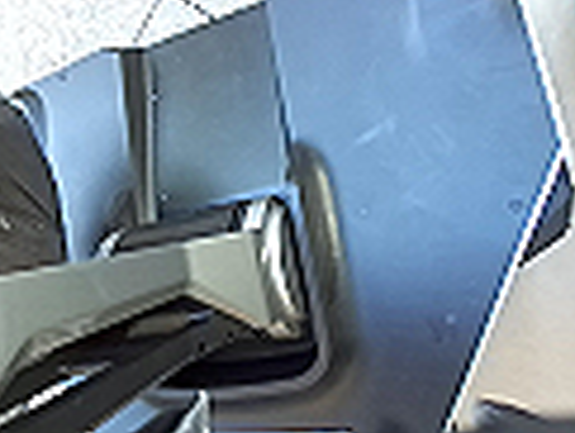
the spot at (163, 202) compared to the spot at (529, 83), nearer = The spot at (529, 83)
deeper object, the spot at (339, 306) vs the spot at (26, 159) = The spot at (339, 306)
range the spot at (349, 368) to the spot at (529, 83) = 29.3cm
